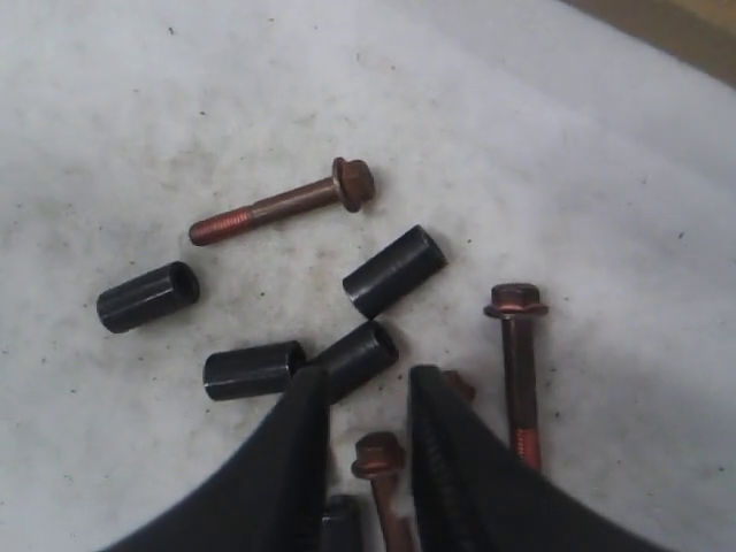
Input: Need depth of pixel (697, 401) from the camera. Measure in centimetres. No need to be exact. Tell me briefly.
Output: Seen from the camera, pixel (697, 401) lies at a depth of 18 centimeters.
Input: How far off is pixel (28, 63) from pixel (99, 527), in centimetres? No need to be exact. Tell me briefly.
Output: Taking depth into account, pixel (99, 527) and pixel (28, 63) are 19 centimeters apart.
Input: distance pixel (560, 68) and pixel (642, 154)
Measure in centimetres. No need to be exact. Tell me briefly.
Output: A straight line from pixel (560, 68) to pixel (642, 154) would be 4 centimeters long.
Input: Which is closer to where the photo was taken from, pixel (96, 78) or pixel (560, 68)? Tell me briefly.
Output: Comparing pixel (96, 78) and pixel (560, 68), the smaller distance from the camera belongs to pixel (560, 68).
